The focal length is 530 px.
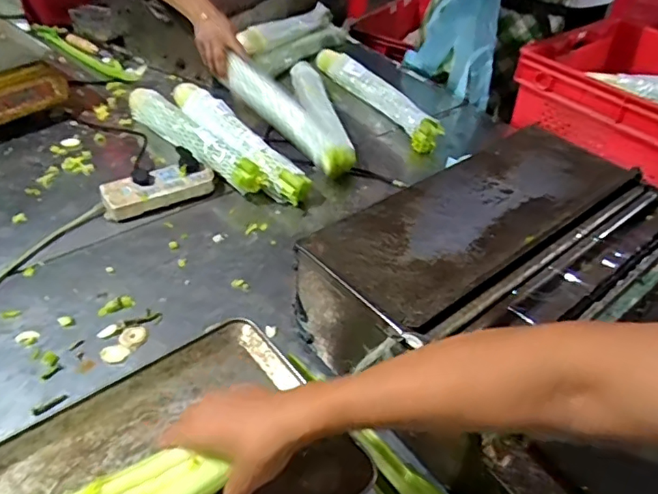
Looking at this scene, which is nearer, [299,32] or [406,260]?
[406,260]

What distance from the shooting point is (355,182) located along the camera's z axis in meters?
0.963

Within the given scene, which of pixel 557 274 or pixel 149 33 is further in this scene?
pixel 149 33

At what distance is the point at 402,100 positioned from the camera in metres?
1.071

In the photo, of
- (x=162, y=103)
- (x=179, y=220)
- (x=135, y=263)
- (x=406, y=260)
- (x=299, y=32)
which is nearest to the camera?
(x=406, y=260)

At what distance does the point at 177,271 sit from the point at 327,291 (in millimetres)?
294

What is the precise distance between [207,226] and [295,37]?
0.657m

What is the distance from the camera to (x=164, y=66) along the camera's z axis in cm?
122.9

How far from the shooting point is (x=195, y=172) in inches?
35.69

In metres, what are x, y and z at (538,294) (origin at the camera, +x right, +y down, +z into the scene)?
(0.226, 0.051, 0.569)

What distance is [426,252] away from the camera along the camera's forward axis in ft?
1.981

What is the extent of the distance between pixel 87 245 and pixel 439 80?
94.9 centimetres

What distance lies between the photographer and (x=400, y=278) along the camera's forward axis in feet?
1.869

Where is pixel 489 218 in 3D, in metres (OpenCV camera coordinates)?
(0.202, -0.036, 0.663)

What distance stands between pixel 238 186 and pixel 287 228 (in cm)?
10.9

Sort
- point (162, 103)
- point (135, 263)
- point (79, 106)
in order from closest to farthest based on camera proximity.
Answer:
point (135, 263)
point (162, 103)
point (79, 106)

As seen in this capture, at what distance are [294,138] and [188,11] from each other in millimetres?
347

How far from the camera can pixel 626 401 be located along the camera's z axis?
1.017 feet

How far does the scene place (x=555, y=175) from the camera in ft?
2.380

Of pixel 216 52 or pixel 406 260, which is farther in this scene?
pixel 216 52

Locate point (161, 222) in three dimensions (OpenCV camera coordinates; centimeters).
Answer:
(-27.0, -4.0, 85.2)

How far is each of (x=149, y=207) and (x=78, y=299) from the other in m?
0.193

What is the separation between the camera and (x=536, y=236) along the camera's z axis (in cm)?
63.5
